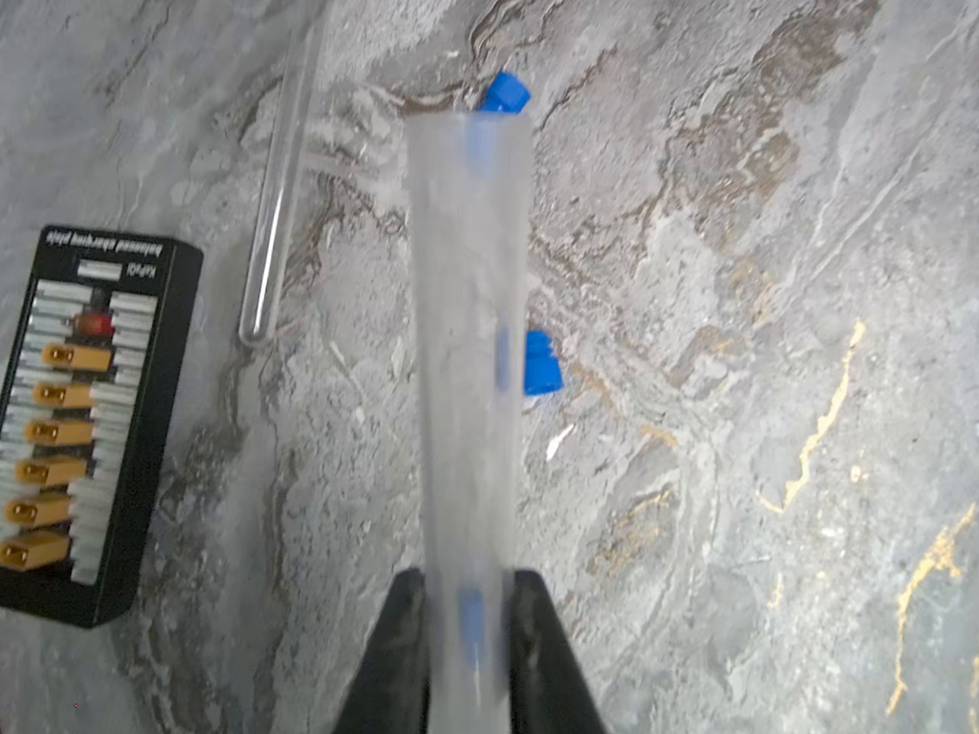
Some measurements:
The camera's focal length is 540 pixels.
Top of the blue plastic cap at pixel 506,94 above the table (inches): 0.6
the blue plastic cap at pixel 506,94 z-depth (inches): 8.3
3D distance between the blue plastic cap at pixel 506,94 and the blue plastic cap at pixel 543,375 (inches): 4.0
